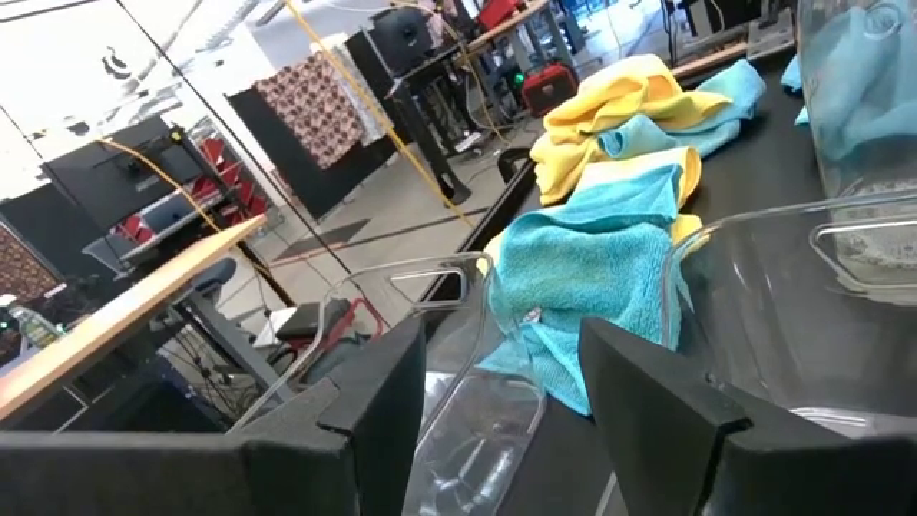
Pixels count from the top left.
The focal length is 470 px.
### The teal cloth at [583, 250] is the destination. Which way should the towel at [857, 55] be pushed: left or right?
left

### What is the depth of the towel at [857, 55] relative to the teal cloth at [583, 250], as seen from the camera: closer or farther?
closer

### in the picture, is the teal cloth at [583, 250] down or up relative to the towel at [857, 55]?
down

